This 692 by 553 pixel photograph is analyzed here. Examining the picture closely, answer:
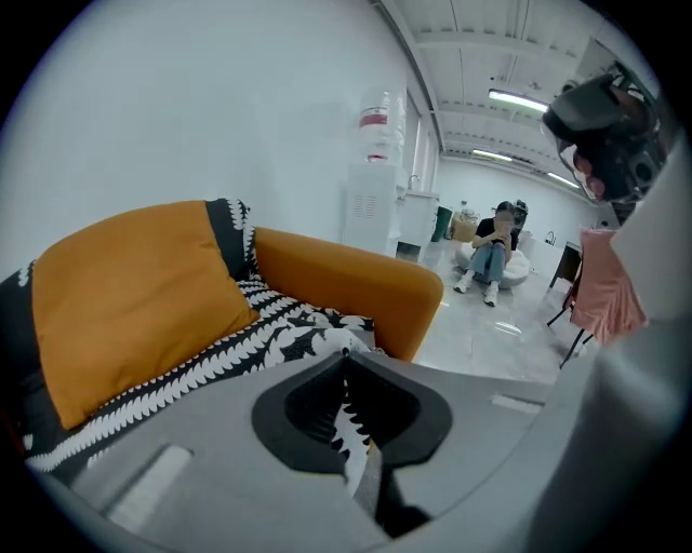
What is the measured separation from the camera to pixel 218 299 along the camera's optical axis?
267 mm

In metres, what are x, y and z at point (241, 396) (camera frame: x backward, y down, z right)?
(-0.053, 0.053, -0.047)

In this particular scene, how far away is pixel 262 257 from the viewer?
1.583ft

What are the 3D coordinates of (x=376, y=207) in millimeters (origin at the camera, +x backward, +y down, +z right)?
(-835, -359, 145)

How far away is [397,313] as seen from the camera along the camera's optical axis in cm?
28.1

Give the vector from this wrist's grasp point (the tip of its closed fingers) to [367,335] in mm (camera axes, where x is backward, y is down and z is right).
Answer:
(-171, 55, 23)

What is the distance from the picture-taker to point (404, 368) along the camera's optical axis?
80 mm

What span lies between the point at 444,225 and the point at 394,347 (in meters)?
3.465

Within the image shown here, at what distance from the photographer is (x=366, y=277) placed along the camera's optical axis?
0.298 meters

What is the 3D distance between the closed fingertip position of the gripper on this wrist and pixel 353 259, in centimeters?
22.5

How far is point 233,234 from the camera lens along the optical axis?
17.59 inches

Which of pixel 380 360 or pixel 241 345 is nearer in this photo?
pixel 380 360

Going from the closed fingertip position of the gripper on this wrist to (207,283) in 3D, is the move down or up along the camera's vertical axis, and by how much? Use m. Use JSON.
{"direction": "up", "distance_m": 0.036}

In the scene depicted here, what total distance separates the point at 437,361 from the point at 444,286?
92.5cm

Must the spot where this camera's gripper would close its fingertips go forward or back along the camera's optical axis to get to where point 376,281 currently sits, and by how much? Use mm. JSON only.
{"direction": "forward", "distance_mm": 178}

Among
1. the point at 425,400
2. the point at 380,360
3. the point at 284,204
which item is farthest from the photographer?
the point at 284,204

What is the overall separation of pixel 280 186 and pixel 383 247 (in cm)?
60.7

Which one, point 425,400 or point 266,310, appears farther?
point 266,310

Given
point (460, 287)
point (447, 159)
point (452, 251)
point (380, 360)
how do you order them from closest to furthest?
point (380, 360) → point (460, 287) → point (452, 251) → point (447, 159)

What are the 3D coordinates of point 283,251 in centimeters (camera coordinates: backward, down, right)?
(-41.7, -6.3, -17.6)

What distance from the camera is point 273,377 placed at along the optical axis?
71 millimetres

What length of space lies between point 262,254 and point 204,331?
0.979 feet

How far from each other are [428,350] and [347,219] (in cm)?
86.3

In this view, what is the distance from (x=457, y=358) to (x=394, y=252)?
2.447ft

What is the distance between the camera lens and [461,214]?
419.9 cm

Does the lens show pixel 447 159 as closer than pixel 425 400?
No

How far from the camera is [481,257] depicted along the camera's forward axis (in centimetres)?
133.2
